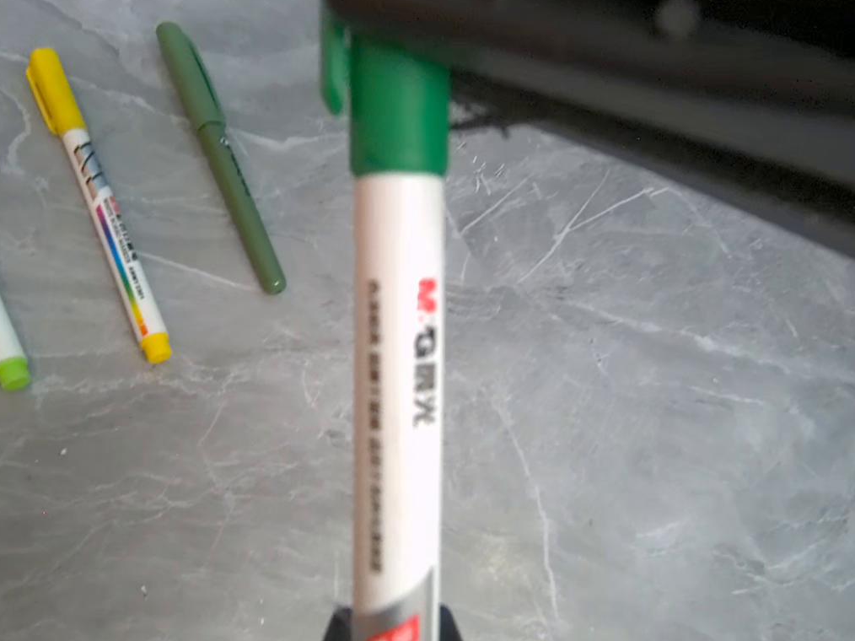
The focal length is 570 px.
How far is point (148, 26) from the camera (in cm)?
28.0
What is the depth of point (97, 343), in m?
0.213
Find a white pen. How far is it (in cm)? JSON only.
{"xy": [396, 344], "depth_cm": 6.0}
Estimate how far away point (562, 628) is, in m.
0.230
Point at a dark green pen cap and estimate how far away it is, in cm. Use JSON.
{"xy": [398, 108], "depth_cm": 5.8}
